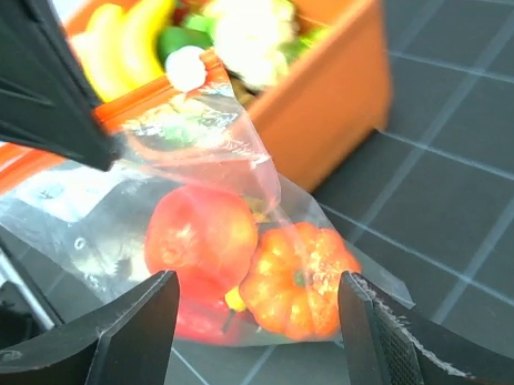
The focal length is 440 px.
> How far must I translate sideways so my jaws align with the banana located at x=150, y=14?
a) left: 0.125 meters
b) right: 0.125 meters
a
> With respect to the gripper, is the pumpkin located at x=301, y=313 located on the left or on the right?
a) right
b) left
a
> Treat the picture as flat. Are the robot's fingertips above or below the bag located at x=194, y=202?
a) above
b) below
b
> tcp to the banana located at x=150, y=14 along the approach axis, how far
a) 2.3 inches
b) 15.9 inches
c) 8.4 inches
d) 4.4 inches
b
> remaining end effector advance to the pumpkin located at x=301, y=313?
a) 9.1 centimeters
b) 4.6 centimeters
b
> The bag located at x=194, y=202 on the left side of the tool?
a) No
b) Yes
b
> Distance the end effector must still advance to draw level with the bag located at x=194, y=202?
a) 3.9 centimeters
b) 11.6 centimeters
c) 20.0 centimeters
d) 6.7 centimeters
d
